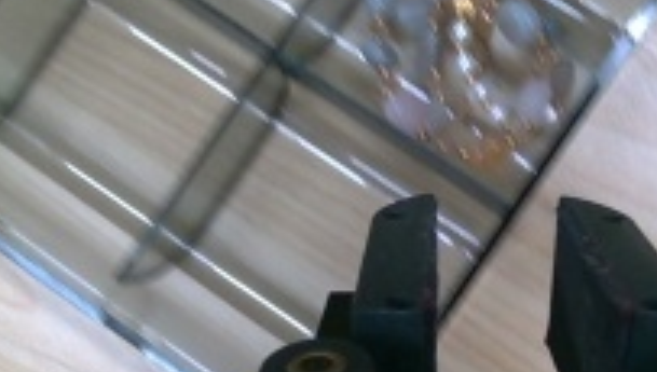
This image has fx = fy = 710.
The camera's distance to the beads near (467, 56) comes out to 17 cm.
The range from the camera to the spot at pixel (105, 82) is 19 cm.
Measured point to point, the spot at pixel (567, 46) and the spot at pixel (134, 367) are 13 cm apart.
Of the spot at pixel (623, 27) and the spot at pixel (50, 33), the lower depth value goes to the spot at pixel (623, 27).
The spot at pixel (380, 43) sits 18 cm from the camera.
